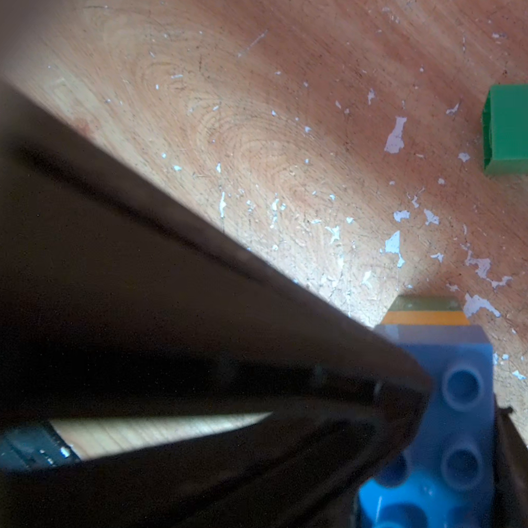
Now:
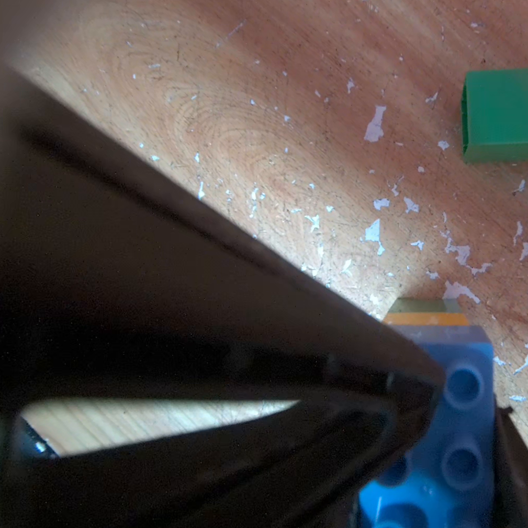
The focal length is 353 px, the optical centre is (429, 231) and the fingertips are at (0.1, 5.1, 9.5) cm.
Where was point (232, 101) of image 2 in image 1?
[253, 112]
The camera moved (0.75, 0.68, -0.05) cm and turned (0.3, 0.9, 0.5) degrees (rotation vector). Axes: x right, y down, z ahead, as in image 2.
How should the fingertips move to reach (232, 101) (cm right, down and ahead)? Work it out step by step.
Same point in image 1: (253, 112)
Lens distortion: small, but non-square pixels can throw off triangulation
Depth ≈ 18.6 cm
Right of the camera ≈ -10.4 cm
Down from the camera ≈ -6.4 cm
From the fingertips = (right, down, depth) − fingertips = (-10.4, -6.4, 18.6) − (0.1, 5.1, 9.5) = (-10.5, -11.5, 9.1) cm
Between the fingers? no
